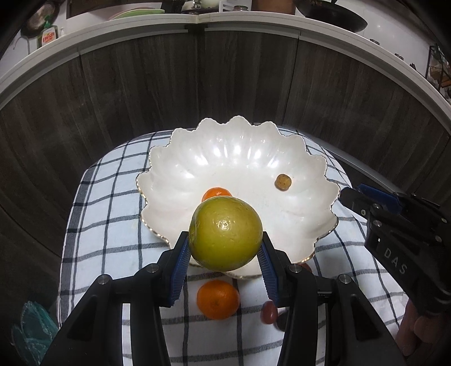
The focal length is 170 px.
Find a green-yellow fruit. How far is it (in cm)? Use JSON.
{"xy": [226, 229], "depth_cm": 8.7}
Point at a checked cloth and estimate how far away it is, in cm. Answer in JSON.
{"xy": [107, 236], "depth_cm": 21.9}
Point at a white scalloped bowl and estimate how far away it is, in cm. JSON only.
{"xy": [238, 156], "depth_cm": 32.7}
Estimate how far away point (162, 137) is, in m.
0.385
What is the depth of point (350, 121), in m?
0.394
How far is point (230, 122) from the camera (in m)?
0.319
